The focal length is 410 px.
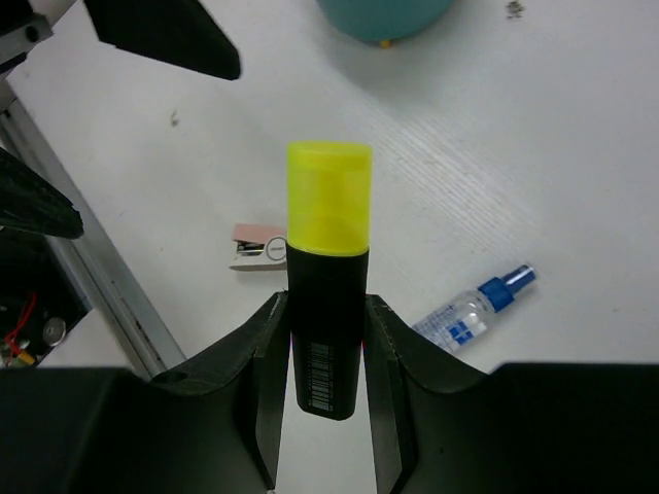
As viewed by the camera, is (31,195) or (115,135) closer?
(31,195)

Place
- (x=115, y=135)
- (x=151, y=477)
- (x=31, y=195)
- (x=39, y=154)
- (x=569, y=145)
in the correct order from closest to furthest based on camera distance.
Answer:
(x=151, y=477), (x=31, y=195), (x=569, y=145), (x=115, y=135), (x=39, y=154)

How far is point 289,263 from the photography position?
5.27 inches

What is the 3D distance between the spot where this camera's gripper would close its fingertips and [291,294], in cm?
1.7

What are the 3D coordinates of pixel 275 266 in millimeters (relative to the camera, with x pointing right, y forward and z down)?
(-44, 352, 18)

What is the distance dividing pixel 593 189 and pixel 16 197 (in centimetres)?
35.0

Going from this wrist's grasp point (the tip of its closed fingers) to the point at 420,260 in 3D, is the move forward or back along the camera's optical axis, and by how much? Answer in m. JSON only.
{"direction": "forward", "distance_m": 0.184}

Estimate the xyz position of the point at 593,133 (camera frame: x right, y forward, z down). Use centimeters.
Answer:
(21.0, 31.5, -8.8)

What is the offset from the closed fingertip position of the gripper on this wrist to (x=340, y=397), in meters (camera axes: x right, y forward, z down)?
(0.005, -0.009, 0.032)

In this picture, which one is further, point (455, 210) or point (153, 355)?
point (153, 355)

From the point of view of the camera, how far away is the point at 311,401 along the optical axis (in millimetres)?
142

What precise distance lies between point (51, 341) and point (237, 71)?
395mm

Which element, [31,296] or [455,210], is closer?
[455,210]

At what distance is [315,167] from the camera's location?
0.115 meters

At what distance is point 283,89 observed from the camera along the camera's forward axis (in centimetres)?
41.4

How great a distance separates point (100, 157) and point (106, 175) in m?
0.027

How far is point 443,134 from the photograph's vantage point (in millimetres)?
352

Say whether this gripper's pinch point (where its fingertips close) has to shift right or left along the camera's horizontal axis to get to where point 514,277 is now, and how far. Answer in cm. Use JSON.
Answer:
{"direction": "right", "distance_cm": 13.6}

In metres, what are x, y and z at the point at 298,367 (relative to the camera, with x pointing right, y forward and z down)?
(-0.007, 0.099, 0.030)

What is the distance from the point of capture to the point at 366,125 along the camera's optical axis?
0.376m

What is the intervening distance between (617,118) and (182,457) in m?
0.385

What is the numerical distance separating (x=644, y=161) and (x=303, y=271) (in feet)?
1.008

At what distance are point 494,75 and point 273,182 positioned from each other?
0.220m

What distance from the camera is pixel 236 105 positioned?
42.7cm

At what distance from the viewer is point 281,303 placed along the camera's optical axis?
0.424ft

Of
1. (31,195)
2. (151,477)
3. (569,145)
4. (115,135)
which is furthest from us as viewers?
(115,135)

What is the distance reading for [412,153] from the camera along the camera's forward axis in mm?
357
